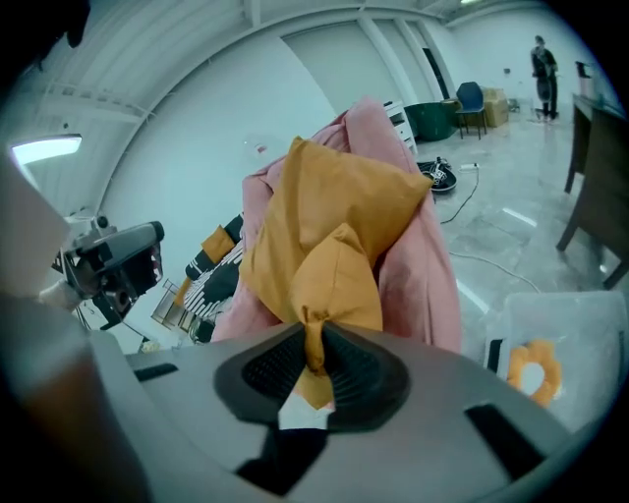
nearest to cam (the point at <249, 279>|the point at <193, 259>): The point at <249, 279>.
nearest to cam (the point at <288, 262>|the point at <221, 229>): The point at <288, 262>.
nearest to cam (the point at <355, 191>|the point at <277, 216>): The point at <355, 191>.
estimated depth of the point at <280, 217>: 35 centimetres.
